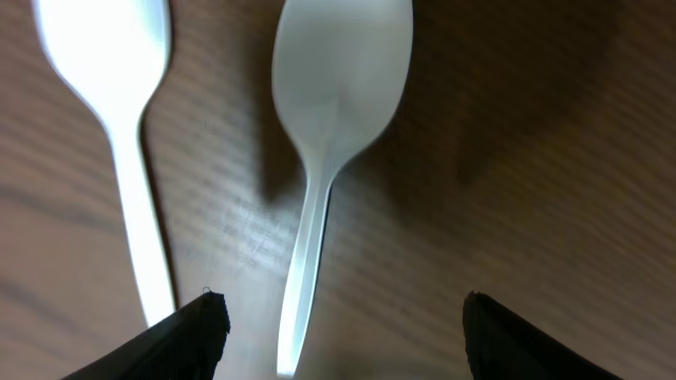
Give the two-axis move, ignoring depth, that centers the gripper on the white utensil handle at (x=144, y=238).
A. left by 7.2 centimeters, up by 0.0 centimeters
B. right by 7.2 centimeters, up by 0.0 centimeters
=> A
Follow the gripper's pointing line: does it get within 3 centimeters of the white plastic spoon at (x=343, y=41)?
A. Yes
B. No
=> B
Estimate the camera's range to the white utensil handle at (x=144, y=238).
A. 2.1 centimeters
B. 7.0 centimeters
C. 3.8 centimeters
D. 12.7 centimeters
=> D
how far in front of the tool tip is the white plastic spoon at (x=343, y=41), along the approach
A. 4.9 centimeters
B. 3.4 centimeters
=> B
